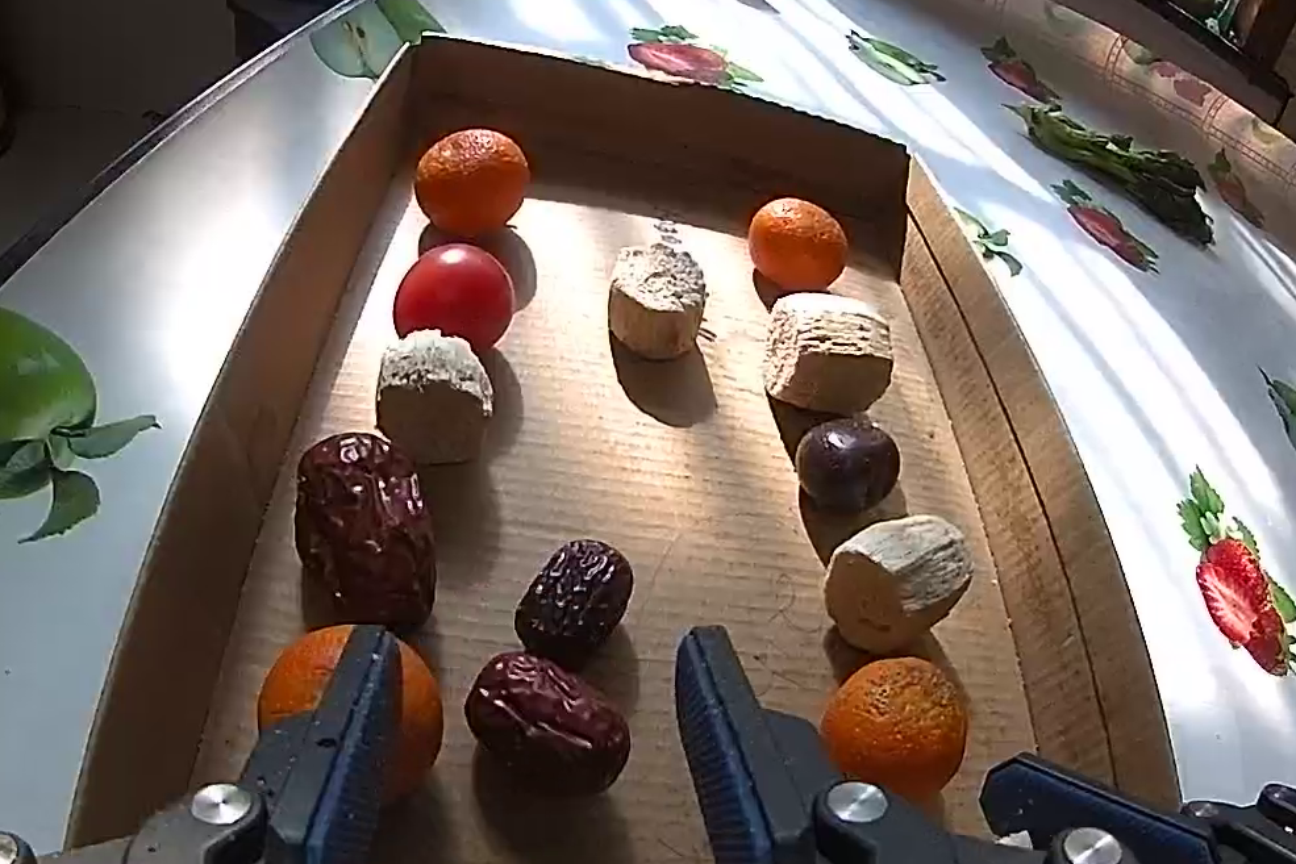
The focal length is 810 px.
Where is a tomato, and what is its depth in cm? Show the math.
Position in the image: (454, 296)
Endpoints: (401, 283), (514, 305)
Size in the image = √((514 − 401)² + (305 − 283)²) = 115 px
Actual size ≈ 2.9 cm
Depth = focal length × actual size ÷ size in the image = 810 × 2.9 ÷ 115 = 20.4 cm
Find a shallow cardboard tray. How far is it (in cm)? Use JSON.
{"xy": [1033, 403], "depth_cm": 20.4}
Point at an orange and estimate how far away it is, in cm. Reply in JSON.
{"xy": [300, 670], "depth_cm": 13.4}
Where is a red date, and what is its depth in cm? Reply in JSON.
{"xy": [549, 723], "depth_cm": 13.6}
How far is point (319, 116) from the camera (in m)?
0.27
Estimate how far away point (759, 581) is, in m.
0.18
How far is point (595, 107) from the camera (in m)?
0.29
